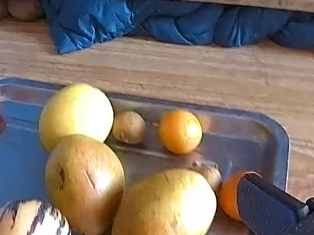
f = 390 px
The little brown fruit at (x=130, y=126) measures 2.7 cm across.
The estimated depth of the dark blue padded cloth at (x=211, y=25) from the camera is 41.6 cm.
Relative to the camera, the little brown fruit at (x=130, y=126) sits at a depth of 31.1 cm.
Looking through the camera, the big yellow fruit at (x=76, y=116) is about 29.1 cm away.
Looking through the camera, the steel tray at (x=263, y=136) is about 29.5 cm away.
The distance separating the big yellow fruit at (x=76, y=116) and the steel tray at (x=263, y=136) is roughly 14.9 cm.
